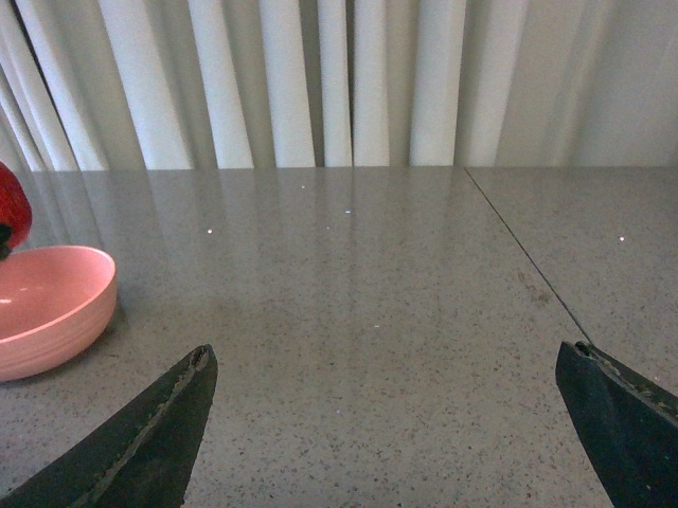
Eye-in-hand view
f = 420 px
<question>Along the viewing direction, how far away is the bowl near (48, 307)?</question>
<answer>I'd estimate 370 mm.</answer>
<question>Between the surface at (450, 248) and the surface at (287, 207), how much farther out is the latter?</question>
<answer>107 mm more distance.</answer>
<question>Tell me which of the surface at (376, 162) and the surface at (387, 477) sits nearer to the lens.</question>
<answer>The surface at (387, 477) sits closer.</answer>
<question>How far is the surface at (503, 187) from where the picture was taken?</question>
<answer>625 mm from the camera.</answer>
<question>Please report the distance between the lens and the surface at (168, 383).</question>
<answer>I'd estimate 83 mm.</answer>
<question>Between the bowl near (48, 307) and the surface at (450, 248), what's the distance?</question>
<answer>Looks like 398 mm.</answer>
